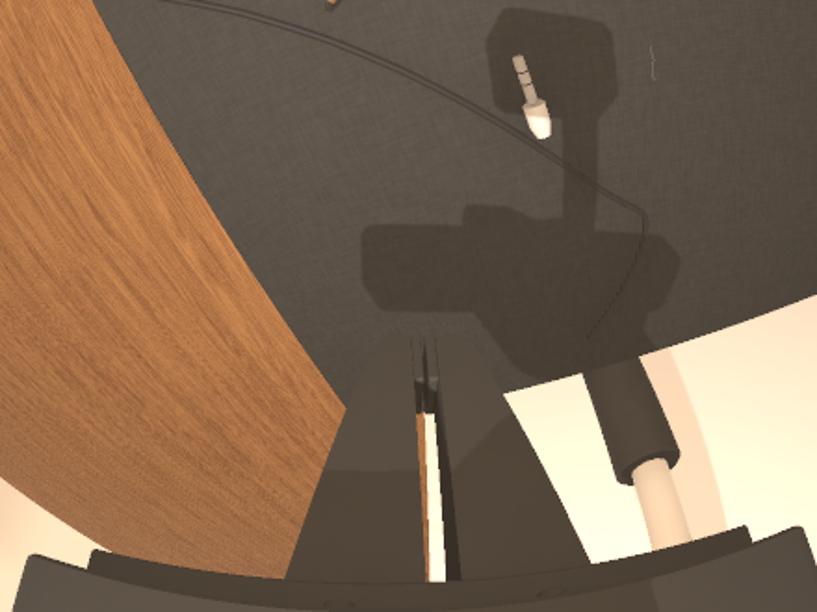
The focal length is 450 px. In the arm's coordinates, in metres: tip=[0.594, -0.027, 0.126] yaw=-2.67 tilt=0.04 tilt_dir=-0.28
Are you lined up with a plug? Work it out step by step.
Plug: at (533, 102)
Where the gripper would land: (407, 135)
Error right in the image ~ 0.071 m
Error up in the image ~ 0.027 m
Image right, in the arm's axes = (cos(yaw), sin(yaw)) = (cos(-2.67), sin(-2.67)) = (-0.891, -0.454)
Image up, in the arm's axes = (-sin(yaw), cos(yaw)) = (0.454, -0.891)
Move = error right * image right + error up * image up = 0.071 * (-0.891, -0.454) + 0.027 * (0.454, -0.891) = (-0.051, -0.056) m
New position = tip + move = (0.594, -0.027) + (-0.051, -0.056) = (0.543, -0.083) m
Length of the move = sqrt((-0.051)**2 + (-0.056)**2) = 0.076 m
Lined up (within 0.02 m)? 0.076 >= 0.02, so no
